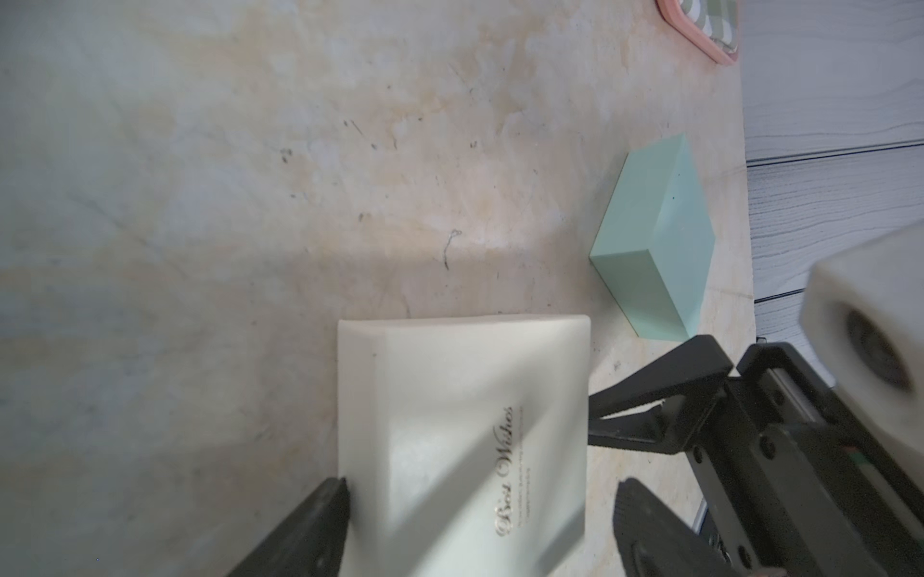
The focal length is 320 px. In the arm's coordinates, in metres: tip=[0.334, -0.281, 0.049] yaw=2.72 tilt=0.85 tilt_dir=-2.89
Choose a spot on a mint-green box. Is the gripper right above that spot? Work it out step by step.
Mint-green box: at (656, 237)
Where the gripper would land: (473, 488)
Error right in the image: about 0.130 m
Error up in the image: about 0.087 m
Image right, in the arm's axes = (cos(yaw), sin(yaw)) = (cos(2.72), sin(2.72)) = (-0.912, 0.409)
Image up, in the arm's axes = (-sin(yaw), cos(yaw)) = (-0.409, -0.912)
Move = error right * image right + error up * image up = 0.130 * (-0.912, 0.409) + 0.087 * (-0.409, -0.912) = (-0.154, -0.026) m
Target = tip + move = (0.334, -0.281) + (-0.154, -0.026) = (0.180, -0.307) m
Distance to move = sqrt((-0.154)^2 + (-0.026)^2) = 0.156 m
Lined up (within 0.02 m)? 0.156 >= 0.02, so no
